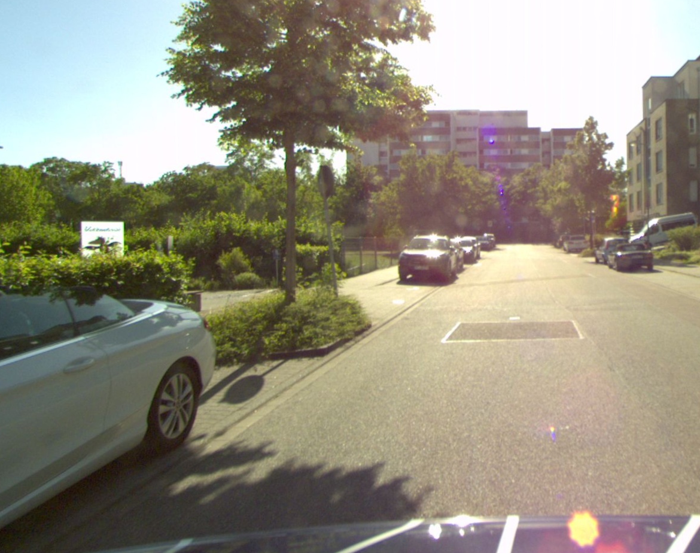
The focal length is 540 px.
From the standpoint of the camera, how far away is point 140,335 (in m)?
4.72

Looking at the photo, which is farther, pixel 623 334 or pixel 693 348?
pixel 623 334

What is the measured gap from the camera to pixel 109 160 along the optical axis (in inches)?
3284

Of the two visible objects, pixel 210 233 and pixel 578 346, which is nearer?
pixel 578 346

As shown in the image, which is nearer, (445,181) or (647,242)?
(647,242)

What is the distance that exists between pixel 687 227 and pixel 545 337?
1339 inches

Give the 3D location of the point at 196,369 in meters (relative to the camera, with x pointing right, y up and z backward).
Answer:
(-1.12, -0.73, -5.00)

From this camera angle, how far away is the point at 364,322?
32.2ft

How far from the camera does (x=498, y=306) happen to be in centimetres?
1283

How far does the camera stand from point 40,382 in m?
3.62

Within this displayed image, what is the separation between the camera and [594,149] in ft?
114

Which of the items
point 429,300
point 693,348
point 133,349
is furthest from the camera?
point 429,300

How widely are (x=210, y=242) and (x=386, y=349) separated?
13973 mm

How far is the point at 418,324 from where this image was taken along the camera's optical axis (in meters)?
10.9

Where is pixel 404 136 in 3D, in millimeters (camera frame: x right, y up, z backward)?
(804, 1977, -7728)

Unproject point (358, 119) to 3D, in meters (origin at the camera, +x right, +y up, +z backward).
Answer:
(0.16, 2.06, -7.31)

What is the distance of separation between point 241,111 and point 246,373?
3679 millimetres

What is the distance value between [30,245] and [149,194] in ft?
185

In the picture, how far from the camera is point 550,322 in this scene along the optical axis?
10.3 metres

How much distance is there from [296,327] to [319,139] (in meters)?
2.73

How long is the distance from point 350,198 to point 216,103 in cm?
6368

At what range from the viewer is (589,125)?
1429 inches

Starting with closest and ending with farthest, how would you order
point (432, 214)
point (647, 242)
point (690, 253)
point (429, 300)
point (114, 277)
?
point (114, 277) < point (429, 300) < point (690, 253) < point (647, 242) < point (432, 214)
